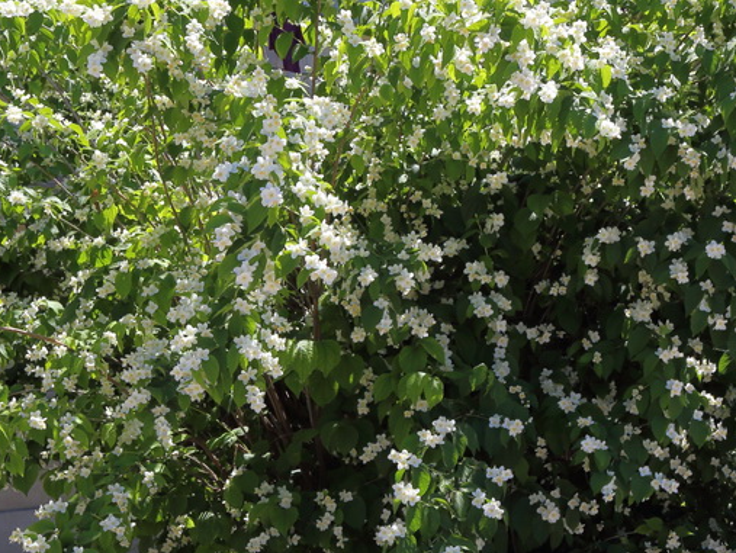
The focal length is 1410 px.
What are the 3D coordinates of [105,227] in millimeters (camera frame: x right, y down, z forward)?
(-798, -150, 4268)

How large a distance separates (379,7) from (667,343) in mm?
1201

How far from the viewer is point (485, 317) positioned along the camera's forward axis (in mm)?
3836

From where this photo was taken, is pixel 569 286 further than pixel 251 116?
Yes

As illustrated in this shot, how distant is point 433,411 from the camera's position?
370 cm

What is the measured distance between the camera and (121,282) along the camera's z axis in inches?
148

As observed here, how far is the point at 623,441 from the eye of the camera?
370cm

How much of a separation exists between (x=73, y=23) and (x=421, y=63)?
0.91 m

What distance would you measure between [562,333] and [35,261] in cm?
169

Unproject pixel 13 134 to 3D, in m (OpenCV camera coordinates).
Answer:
(-1.16, -0.47, 4.62)

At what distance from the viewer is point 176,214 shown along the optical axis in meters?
4.06

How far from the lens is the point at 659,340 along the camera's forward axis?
379cm

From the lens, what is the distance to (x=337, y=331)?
386cm

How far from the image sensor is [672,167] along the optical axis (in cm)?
376

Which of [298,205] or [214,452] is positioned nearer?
[298,205]

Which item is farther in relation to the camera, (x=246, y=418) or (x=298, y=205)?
(x=246, y=418)

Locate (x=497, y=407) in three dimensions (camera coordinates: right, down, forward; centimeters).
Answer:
(34, 34, 370)

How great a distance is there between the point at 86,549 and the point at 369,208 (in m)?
1.22

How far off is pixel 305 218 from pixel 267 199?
0.53ft

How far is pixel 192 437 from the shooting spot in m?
4.24

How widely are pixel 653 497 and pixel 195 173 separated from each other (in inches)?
67.5
